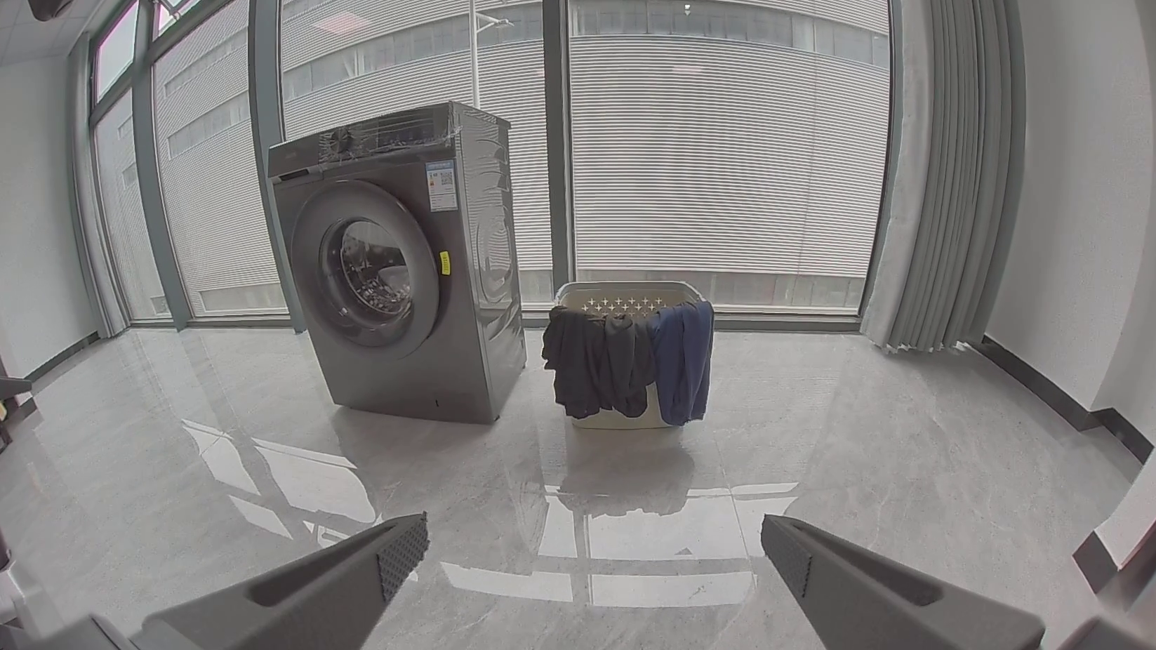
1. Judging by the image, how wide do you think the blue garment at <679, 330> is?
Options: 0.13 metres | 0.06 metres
0.13 metres
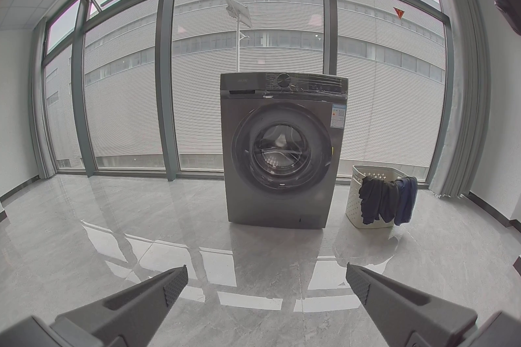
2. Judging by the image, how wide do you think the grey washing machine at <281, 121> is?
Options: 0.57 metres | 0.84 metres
0.57 metres
